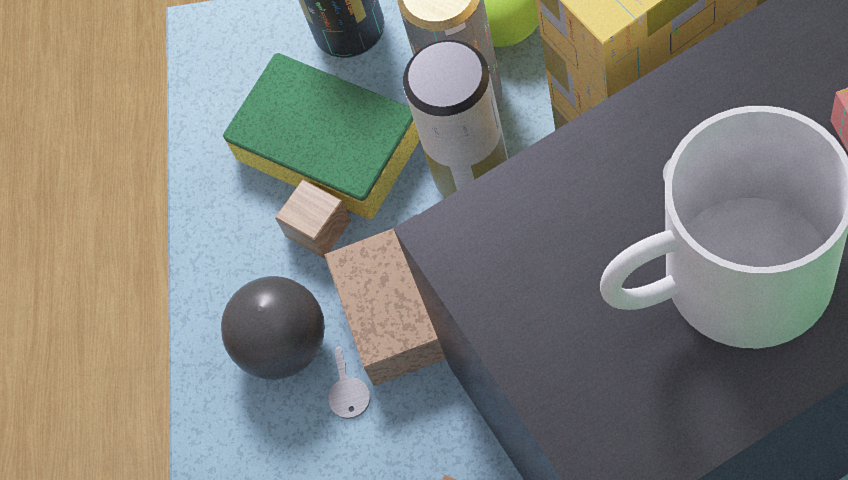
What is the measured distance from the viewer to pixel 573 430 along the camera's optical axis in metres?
0.73

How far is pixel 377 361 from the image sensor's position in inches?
37.46

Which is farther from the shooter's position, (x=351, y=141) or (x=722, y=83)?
(x=351, y=141)

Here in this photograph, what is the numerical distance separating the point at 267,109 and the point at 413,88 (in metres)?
0.16

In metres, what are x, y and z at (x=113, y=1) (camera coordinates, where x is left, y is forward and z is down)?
(0.473, 2.305, -0.363)

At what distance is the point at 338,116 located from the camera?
3.381 ft

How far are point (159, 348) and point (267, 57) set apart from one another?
1023 millimetres

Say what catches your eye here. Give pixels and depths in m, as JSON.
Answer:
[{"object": "key", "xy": [347, 392], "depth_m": 0.982}, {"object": "ball", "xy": [272, 327], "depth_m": 0.942}]

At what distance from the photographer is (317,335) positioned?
961 millimetres

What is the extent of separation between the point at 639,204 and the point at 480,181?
84mm

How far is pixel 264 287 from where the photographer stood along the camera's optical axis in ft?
3.13

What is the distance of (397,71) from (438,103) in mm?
177

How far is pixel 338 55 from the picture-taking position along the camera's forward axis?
1084 millimetres

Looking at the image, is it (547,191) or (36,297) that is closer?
(547,191)

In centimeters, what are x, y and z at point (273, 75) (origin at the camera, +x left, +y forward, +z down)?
(10.5, 105.2, -11.4)

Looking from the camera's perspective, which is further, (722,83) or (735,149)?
(722,83)

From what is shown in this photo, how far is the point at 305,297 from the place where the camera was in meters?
0.96

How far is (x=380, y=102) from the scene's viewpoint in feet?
3.38
